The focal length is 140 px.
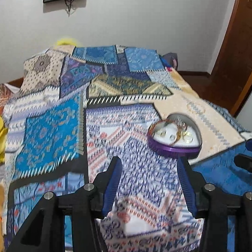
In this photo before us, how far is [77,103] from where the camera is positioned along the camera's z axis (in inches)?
12.82

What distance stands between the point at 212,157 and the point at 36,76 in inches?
25.56

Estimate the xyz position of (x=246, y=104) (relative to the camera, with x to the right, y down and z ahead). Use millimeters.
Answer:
(1050, -196, 918)

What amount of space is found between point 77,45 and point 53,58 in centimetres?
88.0

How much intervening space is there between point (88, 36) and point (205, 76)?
1.866 m

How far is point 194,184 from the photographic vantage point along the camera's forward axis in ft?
0.246

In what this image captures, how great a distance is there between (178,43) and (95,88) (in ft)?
5.290

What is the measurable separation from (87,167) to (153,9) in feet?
5.156

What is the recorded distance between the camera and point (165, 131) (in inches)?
10.32

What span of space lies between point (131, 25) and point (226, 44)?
1390 millimetres

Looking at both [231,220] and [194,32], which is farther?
[194,32]

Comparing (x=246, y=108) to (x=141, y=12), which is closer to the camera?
(x=246, y=108)

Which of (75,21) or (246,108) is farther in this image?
(75,21)

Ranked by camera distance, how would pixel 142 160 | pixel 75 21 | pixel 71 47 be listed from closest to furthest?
1. pixel 142 160
2. pixel 71 47
3. pixel 75 21

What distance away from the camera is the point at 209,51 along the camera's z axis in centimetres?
164.7

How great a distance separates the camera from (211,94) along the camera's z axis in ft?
5.389

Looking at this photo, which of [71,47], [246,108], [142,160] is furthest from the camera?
[246,108]

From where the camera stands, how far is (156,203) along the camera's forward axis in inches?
6.98

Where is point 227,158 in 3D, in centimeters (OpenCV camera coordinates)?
(19.0, 6.4, 21.4)

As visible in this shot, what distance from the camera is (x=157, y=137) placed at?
0.255 meters

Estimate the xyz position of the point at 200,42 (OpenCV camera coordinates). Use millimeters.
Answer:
(968, -1156, 1502)

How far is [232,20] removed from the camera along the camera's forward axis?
1.125 meters

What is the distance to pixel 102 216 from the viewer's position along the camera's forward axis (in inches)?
2.59
